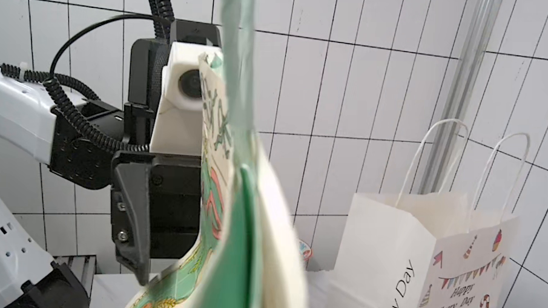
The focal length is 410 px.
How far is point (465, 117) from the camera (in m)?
0.839
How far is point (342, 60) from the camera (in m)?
0.758
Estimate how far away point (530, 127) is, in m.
0.705
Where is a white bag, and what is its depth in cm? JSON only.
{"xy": [419, 273], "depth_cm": 44.8}
